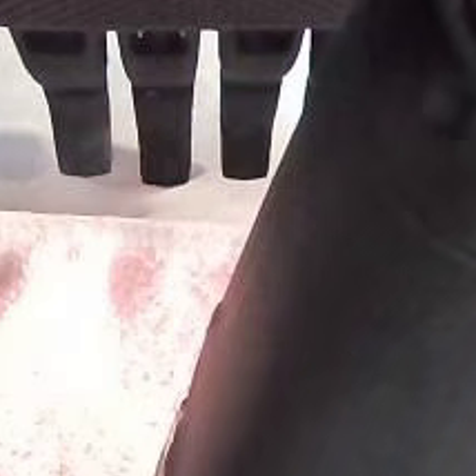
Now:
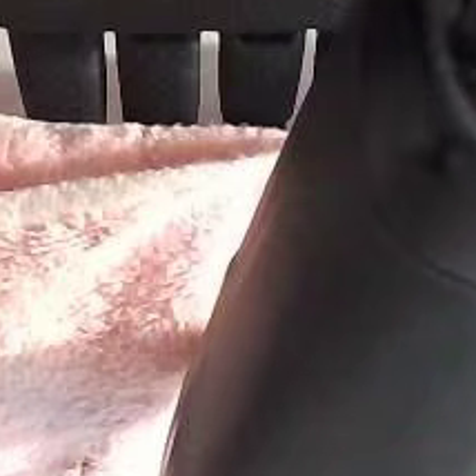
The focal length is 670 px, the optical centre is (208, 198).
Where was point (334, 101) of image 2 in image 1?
moved
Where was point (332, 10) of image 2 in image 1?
on the gripper
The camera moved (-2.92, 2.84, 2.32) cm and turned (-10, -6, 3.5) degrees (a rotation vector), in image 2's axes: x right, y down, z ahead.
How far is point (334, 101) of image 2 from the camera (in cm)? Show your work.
In image 1: it moved, so can't triangulate
Estimated depth ≈ 12.0 cm
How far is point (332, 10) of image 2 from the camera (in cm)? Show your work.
In image 1: it moves with the camera, so can't triangulate
Estimated depth ≈ 8.4 cm
